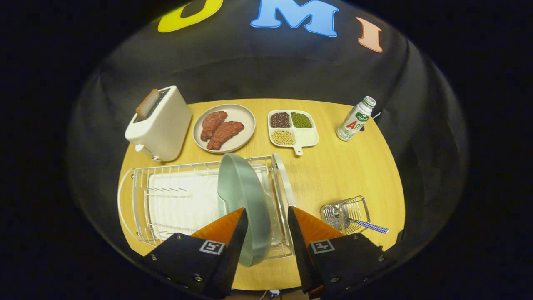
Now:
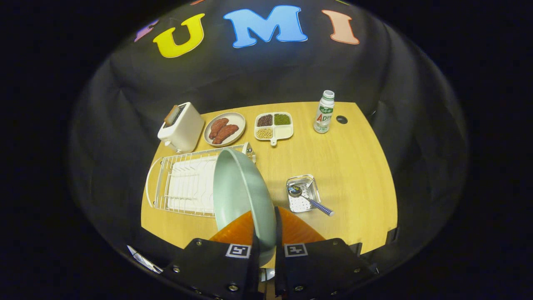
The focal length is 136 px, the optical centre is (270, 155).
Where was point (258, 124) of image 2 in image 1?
[272, 124]
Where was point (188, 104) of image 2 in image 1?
[173, 88]
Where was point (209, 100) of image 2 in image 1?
[201, 86]
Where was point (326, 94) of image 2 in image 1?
[368, 100]
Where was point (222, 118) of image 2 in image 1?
[219, 112]
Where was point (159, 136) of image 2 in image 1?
[127, 135]
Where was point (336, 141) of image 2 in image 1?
[359, 150]
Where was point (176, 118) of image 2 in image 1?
[154, 108]
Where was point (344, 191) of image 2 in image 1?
[371, 204]
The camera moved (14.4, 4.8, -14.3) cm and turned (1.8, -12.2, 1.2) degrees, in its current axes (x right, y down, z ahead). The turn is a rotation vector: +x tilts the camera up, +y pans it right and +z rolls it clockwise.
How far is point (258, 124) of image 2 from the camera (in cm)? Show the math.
In image 1: (272, 124)
Lens distortion: too large to triangulate
Depth ≈ 56.4 cm
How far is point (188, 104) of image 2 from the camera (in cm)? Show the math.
In image 1: (173, 88)
Lens distortion: too large to triangulate
Depth ≈ 50.0 cm
